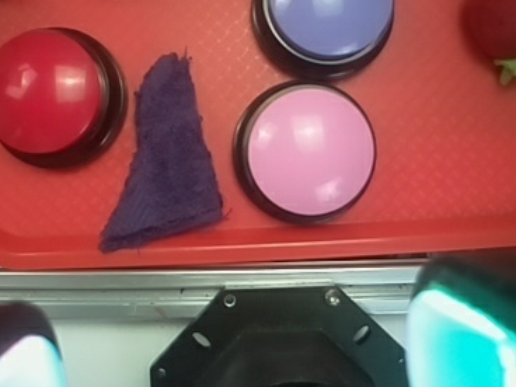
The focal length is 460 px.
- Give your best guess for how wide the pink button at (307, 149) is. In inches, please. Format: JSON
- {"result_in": 3.1}
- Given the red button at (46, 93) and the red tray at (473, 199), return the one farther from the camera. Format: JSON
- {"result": "red tray"}
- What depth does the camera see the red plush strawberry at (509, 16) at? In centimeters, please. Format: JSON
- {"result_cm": 25.7}
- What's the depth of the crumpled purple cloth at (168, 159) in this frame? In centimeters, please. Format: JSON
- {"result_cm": 26.9}
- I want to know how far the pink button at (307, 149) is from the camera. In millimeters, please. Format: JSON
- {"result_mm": 251}
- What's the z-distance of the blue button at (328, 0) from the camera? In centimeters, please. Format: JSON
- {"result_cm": 25.3}
